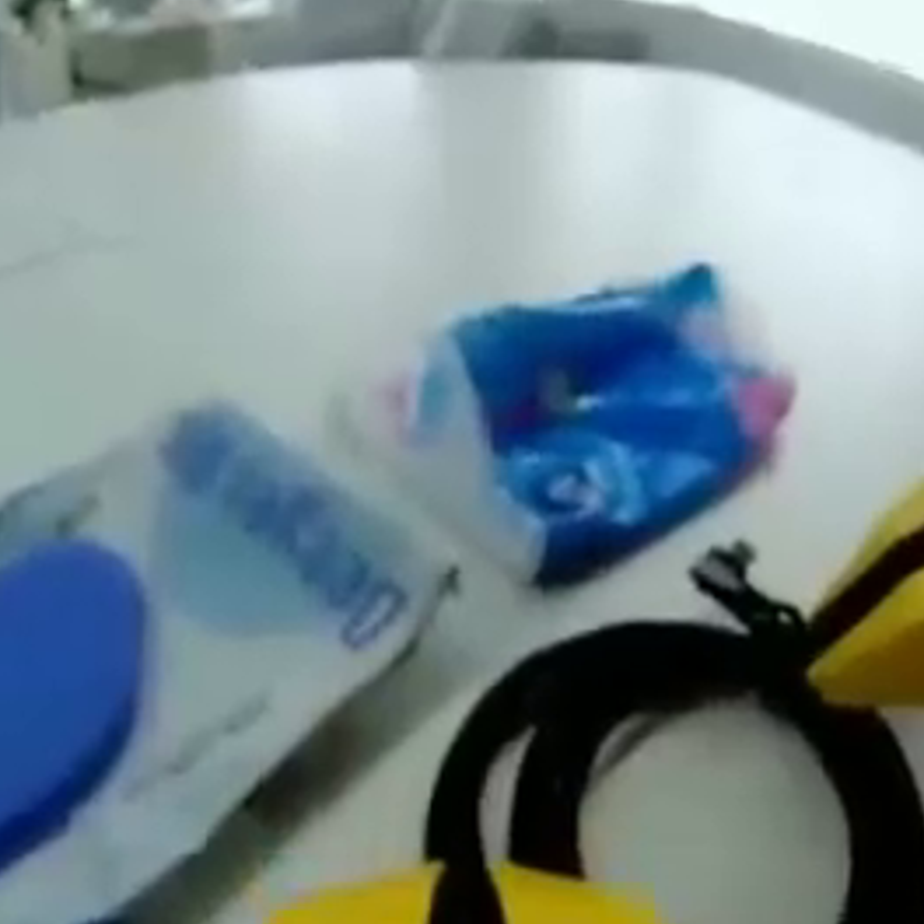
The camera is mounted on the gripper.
Teleop here, how wide is the blue plastic pack located at (565,432) so I can set the jaws? No need to be exact.
Around 8 cm

Checking: how far is the blue plastic pack located at (565,432) from my camera right now? No need to be exact.
Around 21 cm

